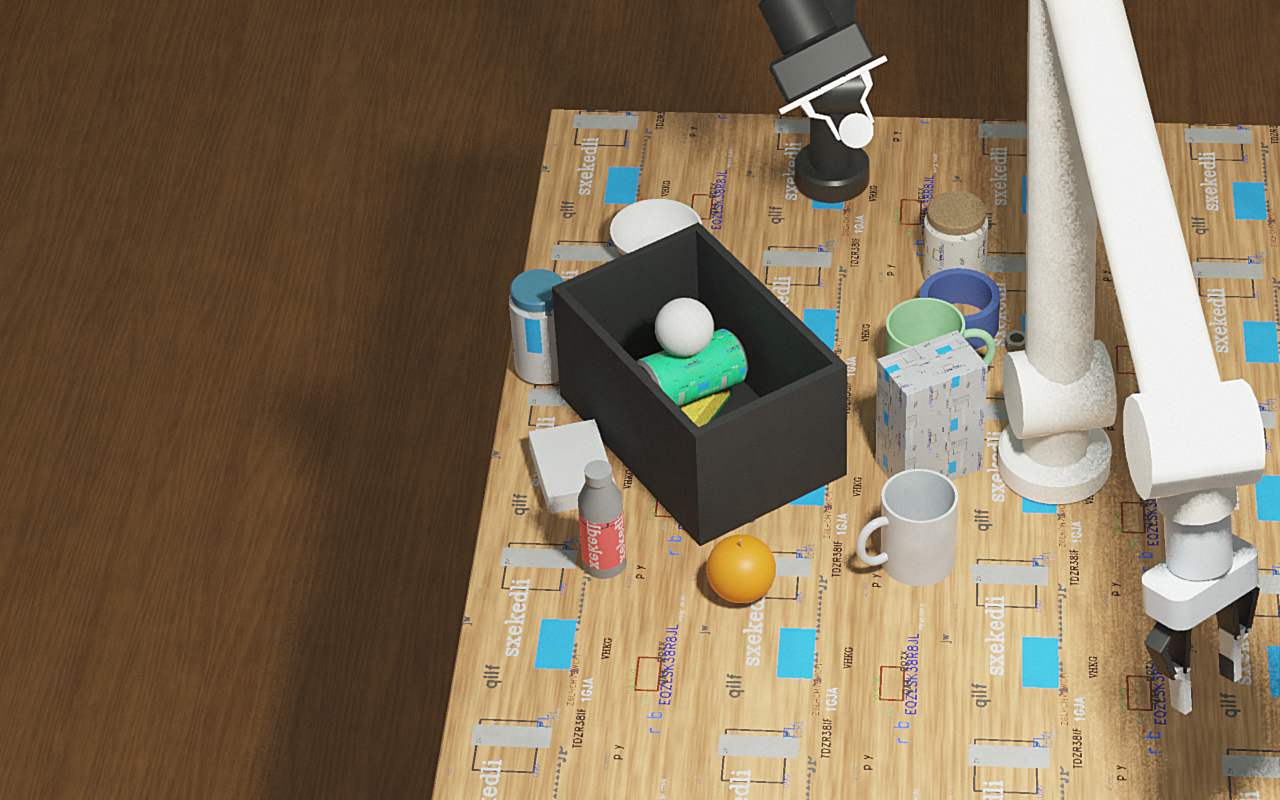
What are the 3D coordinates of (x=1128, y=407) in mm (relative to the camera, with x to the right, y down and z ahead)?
(448, 7, 2909)

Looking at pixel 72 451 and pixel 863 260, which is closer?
pixel 863 260

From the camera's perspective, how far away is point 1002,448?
3.58 m

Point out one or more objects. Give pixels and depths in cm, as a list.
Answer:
- can (699,369): 360.3 cm
- box (931,408): 350.2 cm

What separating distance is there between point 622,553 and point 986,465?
44.0 centimetres

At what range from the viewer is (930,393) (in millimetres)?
3485

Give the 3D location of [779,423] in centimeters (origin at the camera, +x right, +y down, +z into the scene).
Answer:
(15.3, 2.6, 348.7)

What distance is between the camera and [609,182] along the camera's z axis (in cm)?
401.1

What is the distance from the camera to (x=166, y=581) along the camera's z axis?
4392 mm

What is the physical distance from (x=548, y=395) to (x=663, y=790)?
61.9 cm

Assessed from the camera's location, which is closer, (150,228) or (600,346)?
(600,346)

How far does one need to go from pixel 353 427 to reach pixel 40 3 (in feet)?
4.04

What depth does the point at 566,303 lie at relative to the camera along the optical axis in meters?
3.59

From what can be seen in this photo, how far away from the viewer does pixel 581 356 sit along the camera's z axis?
3.62 m

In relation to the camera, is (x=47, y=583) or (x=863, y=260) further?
(x=47, y=583)

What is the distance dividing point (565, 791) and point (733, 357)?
59.4 centimetres

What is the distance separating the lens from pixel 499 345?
15.487 feet

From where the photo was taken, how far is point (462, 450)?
4559 mm
